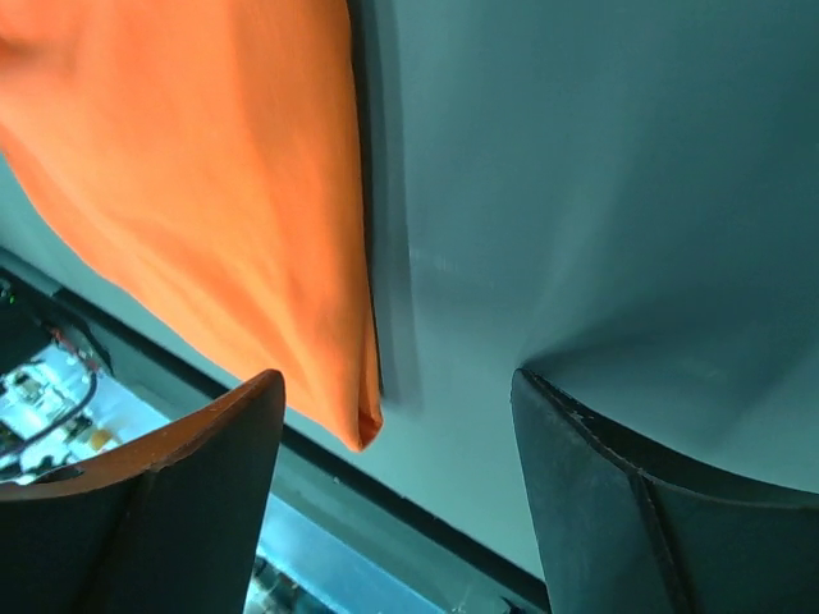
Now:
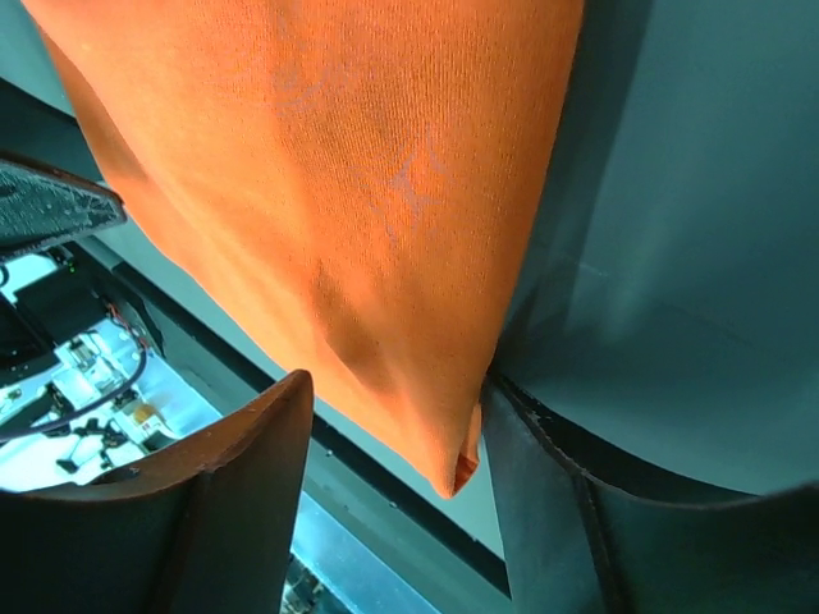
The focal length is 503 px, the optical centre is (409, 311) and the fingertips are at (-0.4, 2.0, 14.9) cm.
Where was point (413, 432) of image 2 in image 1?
[316, 395]
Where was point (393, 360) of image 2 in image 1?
[290, 337]
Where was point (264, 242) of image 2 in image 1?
[177, 256]
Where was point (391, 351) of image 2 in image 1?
[287, 330]
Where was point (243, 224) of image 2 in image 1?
[159, 243]
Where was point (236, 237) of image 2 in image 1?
[155, 254]
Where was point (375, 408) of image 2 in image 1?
[288, 382]
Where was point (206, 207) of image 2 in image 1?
[128, 232]
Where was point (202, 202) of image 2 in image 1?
[124, 228]
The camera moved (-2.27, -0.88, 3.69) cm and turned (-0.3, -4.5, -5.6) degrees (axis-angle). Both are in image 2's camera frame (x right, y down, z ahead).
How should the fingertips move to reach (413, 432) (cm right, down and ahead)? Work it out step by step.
In image 1: (316, 395)
Lens distortion: small
Corrected for the turn = (316, 395) rotated by (0.3, 4.5, 5.6) degrees = (349, 384)
Disparity in x = 349 - 413 = -64 px
Pixels from centre = 349 - 409 = -60 px
Depth = (focal length * move right - pixels from centre * move ahead) / disparity = (503 * (-2.27) - (-60) * 3.69) / (-64) = (-1141.81 - (-221.4)) / (-64) = -920.41 / (-64) = 14.4 cm
Right of the camera = (x - centre x) * depth / focal length = (413 - 409) * 14.4 / 503 = 0.1 cm
Down from the camera = (y - centre y) * depth / focal length = (432 - 311) * 14.4 / 503 = 3.5 cm
From the fingertips = (right, down, depth) - fingertips = (0.1, 3.5, 14.4) - (-0.4, 2.0, 14.9) = (0.5, 1.5, -0.5) cm
Between the fingers? yes
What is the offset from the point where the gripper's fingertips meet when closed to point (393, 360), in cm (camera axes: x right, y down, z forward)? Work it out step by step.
In image 1: (290, 337)
Lens distortion: small
Corrected for the turn = (290, 337) rotated by (0.3, 4.5, 5.6) degrees = (329, 324)
Disparity in x = 329 - 393 = -64 px
Pixels from centre = 329 - 409 = -80 px
Depth = (focal length * move right - pixels from centre * move ahead) / disparity = (503 * (-2.27) - (-80) * 3.69) / (-64) = (-1141.81 - (-295.2)) / (-64) = -846.61 / (-64) = 13.2 cm
Right of the camera = (x - centre x) * depth / focal length = (393 - 409) * 13.2 / 503 = -0.4 cm
Down from the camera = (y - centre y) * depth / focal length = (360 - 311) * 13.2 / 503 = 1.3 cm
From the fingertips = (right, down, depth) - fingertips = (-0.4, 1.3, 13.2) - (-0.4, 2.0, 14.9) = (0.0, -0.7, -1.7) cm
Between the fingers? maybe
